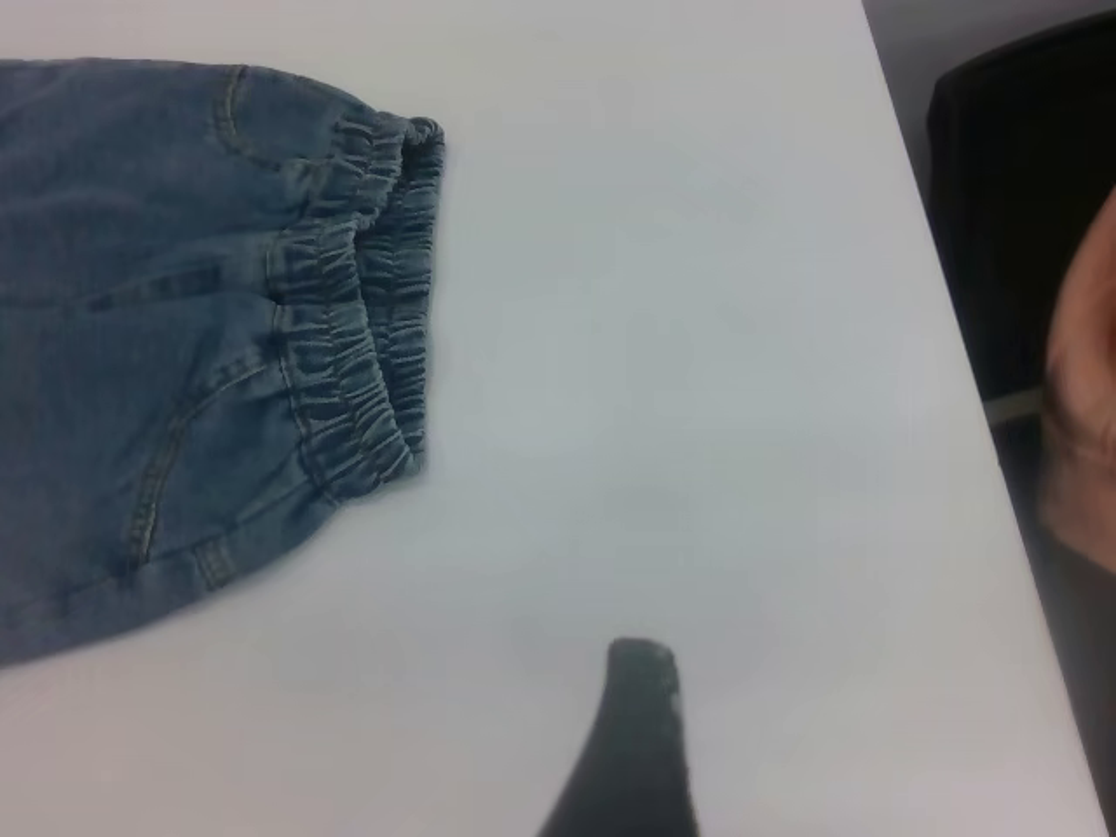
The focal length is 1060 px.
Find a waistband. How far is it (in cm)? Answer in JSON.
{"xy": [356, 313], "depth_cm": 49.7}
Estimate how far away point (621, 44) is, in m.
0.619
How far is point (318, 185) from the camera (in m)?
0.539
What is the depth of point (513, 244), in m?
0.542
